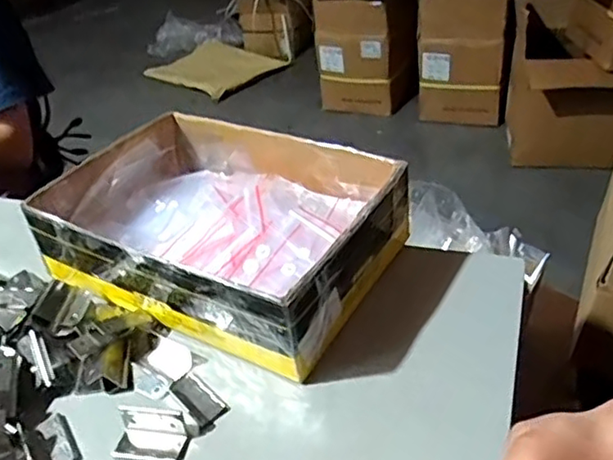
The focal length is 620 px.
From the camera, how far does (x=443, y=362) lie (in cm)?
41.2

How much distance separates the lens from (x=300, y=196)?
19.75 inches

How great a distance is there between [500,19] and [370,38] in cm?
44.5

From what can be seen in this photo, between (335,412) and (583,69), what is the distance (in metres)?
1.651

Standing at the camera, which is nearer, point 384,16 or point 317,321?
point 317,321

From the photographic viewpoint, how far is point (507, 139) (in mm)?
2054

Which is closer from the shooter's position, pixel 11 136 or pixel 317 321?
pixel 317 321

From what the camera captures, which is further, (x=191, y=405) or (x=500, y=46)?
(x=500, y=46)

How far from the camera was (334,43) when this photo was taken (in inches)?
88.07

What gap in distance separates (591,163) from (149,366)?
1.843m

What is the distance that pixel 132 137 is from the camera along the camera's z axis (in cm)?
55.9

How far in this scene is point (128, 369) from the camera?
0.432 metres

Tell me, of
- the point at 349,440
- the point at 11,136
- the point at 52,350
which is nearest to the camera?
the point at 349,440

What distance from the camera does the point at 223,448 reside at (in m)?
0.381

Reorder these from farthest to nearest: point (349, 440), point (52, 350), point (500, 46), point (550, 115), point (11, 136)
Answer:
1. point (500, 46)
2. point (550, 115)
3. point (11, 136)
4. point (52, 350)
5. point (349, 440)

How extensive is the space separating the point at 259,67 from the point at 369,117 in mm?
704

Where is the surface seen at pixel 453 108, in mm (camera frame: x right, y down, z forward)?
(541, -447, 2246)

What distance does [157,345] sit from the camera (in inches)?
17.61

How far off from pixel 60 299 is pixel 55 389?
0.069m

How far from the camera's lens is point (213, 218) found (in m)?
0.492

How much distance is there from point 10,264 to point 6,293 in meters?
0.077

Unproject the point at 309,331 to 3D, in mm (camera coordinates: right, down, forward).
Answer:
(2, 65, 396)

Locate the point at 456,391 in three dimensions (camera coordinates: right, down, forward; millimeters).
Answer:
(96, 104, 393)
